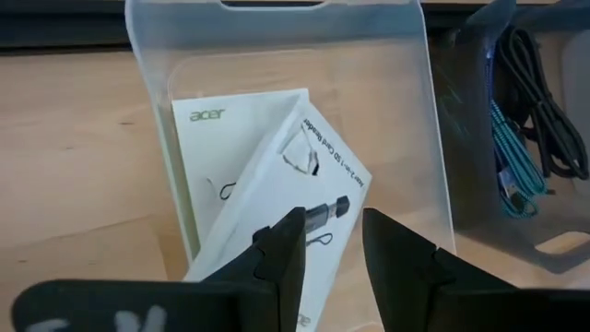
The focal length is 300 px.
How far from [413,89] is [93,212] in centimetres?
25.1

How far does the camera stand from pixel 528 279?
1.060 ft

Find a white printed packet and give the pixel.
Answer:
(276,212)

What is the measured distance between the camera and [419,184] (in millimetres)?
261

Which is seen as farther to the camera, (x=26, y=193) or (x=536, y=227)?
(x=536, y=227)

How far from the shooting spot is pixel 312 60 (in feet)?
0.716

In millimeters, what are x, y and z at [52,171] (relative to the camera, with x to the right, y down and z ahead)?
(-134, 1, 161)

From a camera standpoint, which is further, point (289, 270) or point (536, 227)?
point (536, 227)

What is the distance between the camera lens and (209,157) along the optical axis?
17.5cm

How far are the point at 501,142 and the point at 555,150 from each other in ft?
0.165

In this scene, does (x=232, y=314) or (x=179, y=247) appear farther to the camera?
(x=179, y=247)

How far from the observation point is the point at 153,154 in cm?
18.0

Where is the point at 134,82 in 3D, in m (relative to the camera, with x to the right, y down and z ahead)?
(-0.097, -0.051, 0.175)

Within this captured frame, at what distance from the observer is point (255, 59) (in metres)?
0.201

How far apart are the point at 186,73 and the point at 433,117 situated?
0.201 m

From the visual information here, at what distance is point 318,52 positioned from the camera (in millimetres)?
219

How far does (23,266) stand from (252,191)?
0.131 metres

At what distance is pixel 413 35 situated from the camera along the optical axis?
0.249 meters
